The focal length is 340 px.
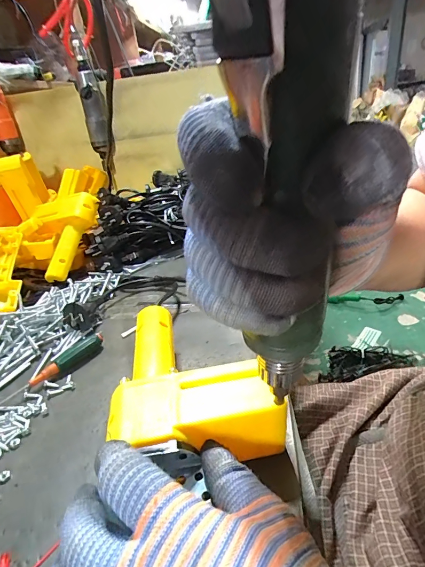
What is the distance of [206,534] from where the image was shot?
5.02 inches

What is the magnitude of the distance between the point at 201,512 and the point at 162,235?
0.44 meters

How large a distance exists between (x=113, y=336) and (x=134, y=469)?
237mm

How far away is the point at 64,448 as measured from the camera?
0.25 meters

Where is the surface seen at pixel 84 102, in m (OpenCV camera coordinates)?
(-0.231, -0.326, 0.607)

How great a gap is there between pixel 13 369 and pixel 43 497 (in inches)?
5.96

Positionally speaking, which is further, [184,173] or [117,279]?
[184,173]

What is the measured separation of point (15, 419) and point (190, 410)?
167mm

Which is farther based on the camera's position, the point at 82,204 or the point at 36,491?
the point at 82,204

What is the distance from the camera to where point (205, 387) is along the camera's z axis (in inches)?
8.56

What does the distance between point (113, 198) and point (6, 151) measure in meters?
0.34

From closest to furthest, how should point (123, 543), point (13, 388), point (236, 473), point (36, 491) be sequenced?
point (123, 543) < point (236, 473) < point (36, 491) < point (13, 388)

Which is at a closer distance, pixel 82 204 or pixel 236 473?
pixel 236 473

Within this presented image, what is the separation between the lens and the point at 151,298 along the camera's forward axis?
17.06 inches

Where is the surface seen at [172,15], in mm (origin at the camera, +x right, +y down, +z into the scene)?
(-263, -1745, 2199)

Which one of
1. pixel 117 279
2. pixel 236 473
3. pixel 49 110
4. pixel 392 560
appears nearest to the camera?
pixel 236 473

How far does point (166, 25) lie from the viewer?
2166 mm

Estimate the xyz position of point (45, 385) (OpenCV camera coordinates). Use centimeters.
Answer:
(-15.3, 9.3, 30.8)

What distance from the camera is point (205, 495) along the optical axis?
0.18 metres

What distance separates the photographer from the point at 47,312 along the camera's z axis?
0.39 metres

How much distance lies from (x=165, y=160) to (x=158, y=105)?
10.8 centimetres

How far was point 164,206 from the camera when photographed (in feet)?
1.82

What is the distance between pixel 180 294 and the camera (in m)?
0.43
